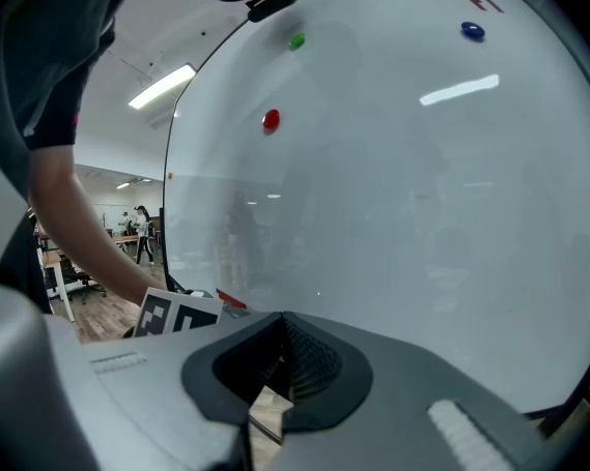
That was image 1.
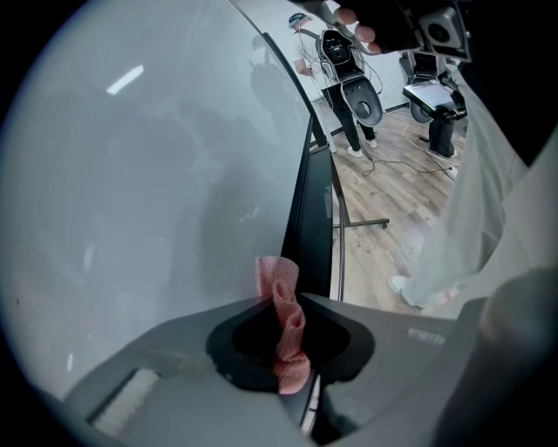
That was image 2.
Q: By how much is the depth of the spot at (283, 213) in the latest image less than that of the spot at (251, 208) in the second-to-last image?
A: 7.5 centimetres
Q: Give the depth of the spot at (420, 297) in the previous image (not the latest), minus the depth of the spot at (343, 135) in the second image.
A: -169.3 centimetres
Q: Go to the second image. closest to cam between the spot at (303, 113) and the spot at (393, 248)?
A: The spot at (303, 113)
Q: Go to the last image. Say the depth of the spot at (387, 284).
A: 62.6 centimetres
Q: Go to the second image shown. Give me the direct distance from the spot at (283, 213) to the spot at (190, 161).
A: 10.2 centimetres
